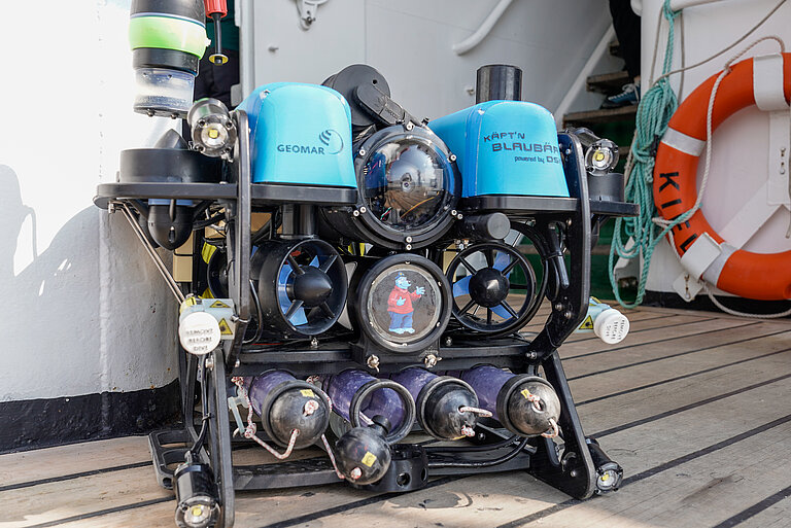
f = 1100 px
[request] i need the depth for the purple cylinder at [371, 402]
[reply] 1.67 m
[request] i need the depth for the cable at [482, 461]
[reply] 1.77 m
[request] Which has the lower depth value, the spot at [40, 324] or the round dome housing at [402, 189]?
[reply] the round dome housing at [402, 189]
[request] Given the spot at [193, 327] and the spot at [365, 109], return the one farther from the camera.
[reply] the spot at [365, 109]
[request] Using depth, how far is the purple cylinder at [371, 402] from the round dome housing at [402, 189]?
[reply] 0.33 m
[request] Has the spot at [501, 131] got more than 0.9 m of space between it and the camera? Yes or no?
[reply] yes
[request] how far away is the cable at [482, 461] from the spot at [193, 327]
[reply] 0.54 m
